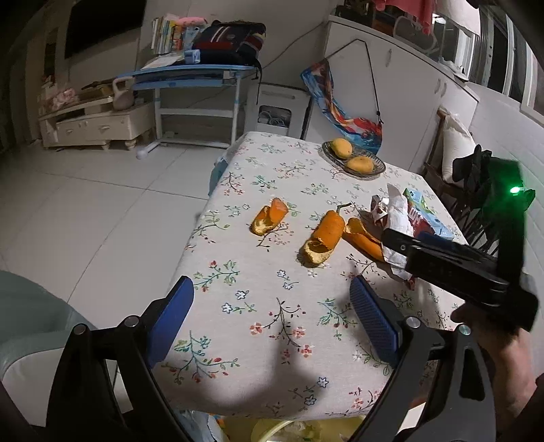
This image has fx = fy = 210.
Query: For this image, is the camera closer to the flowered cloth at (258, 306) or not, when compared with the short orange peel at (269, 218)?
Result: Yes.
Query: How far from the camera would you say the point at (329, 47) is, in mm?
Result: Approx. 814mm.
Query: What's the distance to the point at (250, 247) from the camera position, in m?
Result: Approx. 0.218m.
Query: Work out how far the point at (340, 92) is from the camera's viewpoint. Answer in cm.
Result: Approx. 98.2cm.
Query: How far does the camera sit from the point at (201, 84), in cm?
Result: Approx. 83.5cm.
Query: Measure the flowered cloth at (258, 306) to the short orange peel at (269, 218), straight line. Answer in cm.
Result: Approx. 10.0cm.
